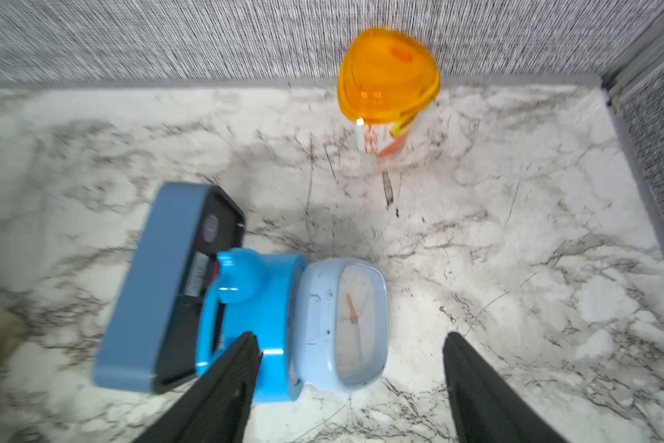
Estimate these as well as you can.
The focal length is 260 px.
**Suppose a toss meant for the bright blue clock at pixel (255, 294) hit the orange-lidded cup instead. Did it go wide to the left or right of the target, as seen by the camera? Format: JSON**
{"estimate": "right"}

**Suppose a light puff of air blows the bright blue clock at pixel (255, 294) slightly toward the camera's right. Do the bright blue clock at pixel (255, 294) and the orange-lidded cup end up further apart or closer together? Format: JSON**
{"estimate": "closer together"}

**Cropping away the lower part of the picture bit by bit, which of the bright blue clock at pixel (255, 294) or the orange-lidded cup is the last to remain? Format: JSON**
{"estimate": "the orange-lidded cup"}

